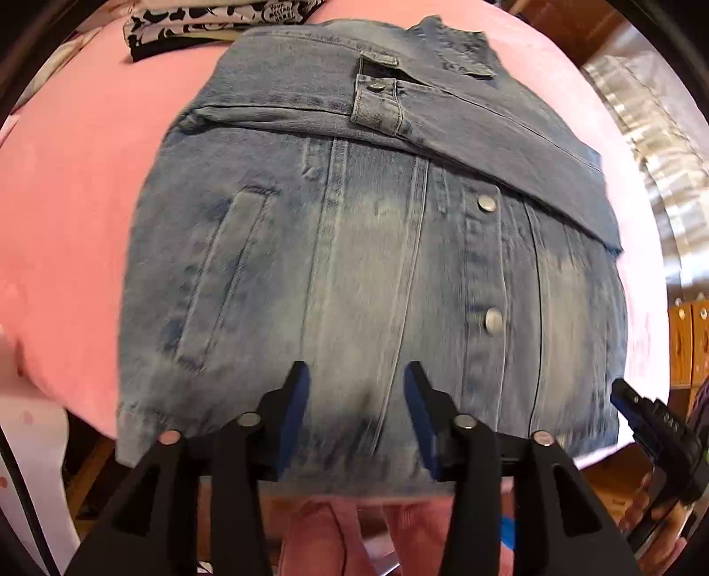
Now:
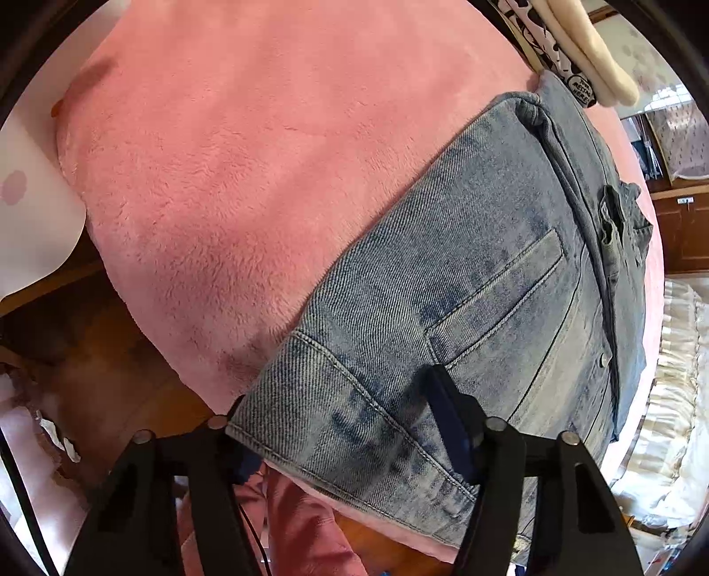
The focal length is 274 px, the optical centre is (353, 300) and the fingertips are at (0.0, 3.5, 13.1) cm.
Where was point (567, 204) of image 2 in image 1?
[278, 136]
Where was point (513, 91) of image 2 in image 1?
[173, 123]
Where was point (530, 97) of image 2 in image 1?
[184, 112]
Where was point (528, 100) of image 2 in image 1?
[181, 118]
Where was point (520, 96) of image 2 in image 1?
[176, 122]
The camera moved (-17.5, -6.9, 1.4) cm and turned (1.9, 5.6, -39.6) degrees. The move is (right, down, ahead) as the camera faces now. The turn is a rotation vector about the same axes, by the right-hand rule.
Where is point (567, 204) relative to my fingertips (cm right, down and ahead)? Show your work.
Same point in image 1: (278, 136)
Lens distortion: too large to triangulate
Estimated depth ≈ 17.0 cm
Right of the camera ≈ 18.4 cm
Down from the camera ≈ -8.2 cm
From the fingertips = (right, down, depth) - fingertips = (18.4, -8.2, 17.0) - (0.0, 3.5, 13.1) = (18.4, -11.7, 3.9) cm
Would closing now pinch that exact spot? no
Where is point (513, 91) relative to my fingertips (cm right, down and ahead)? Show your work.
Same point in image 1: (173, 123)
Lens distortion: too large to triangulate
Estimated depth ≈ 14.3 cm
Right of the camera ≈ 13.0 cm
Down from the camera ≈ -16.9 cm
From the fingertips = (right, down, depth) - fingertips = (13.0, -16.9, 14.3) - (0.0, 3.5, 13.1) = (13.0, -20.4, 1.2) cm
Would closing now pinch that exact spot? no
